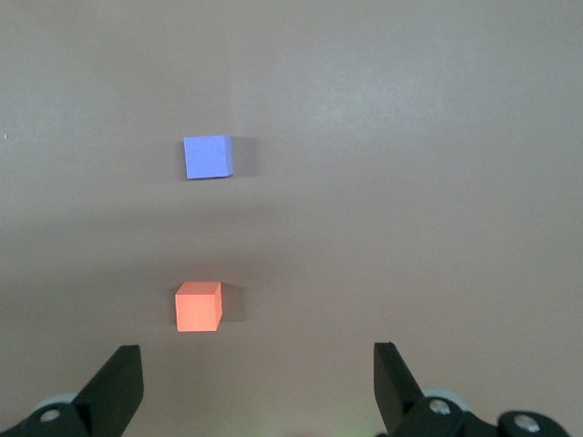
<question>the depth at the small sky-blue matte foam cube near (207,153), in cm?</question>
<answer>57</answer>
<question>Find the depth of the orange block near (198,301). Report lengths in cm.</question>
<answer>61</answer>
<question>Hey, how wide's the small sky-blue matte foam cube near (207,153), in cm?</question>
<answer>7</answer>
